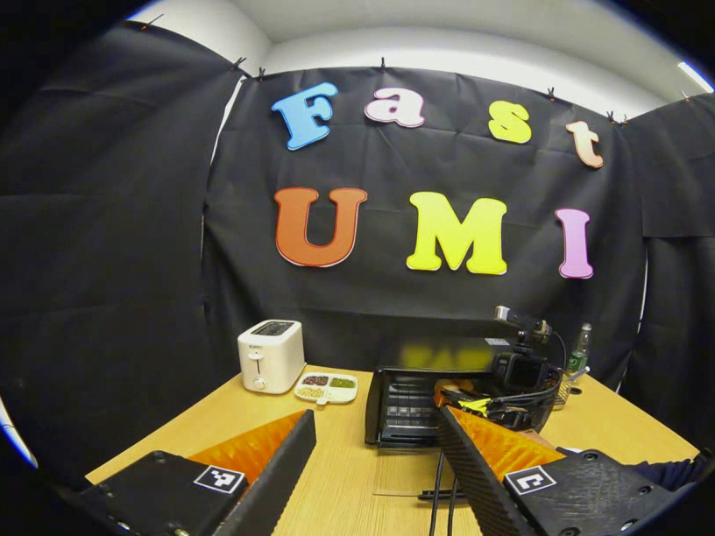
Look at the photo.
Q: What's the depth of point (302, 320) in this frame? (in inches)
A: approximately 34.1 inches
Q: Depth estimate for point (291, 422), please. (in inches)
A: approximately 4.6 inches
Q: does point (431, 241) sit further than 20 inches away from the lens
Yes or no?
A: yes
